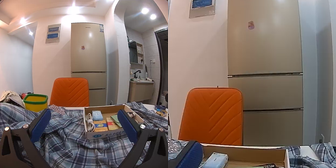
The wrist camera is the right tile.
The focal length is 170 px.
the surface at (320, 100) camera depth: 145.2 centimetres.
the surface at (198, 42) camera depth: 169.3 centimetres.
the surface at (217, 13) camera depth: 165.1 centimetres.
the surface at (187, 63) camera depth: 172.3 centimetres.
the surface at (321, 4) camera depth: 127.8 centimetres.
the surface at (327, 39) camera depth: 123.1 centimetres.
